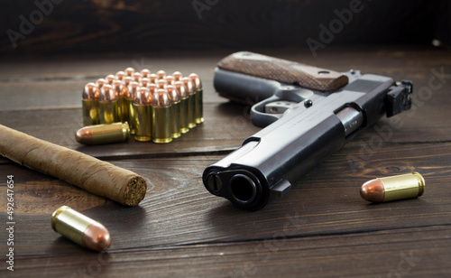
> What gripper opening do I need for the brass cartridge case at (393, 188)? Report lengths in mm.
About 12 mm across.
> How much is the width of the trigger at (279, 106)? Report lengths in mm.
About 7 mm.
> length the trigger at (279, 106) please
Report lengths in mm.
I make the trigger at (279, 106) about 20 mm.
